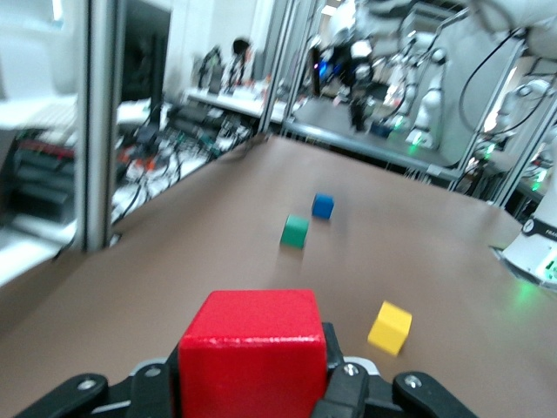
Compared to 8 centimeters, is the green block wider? No
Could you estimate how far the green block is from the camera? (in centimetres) 72.5 centimeters
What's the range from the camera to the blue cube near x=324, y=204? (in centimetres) 89.8 centimeters
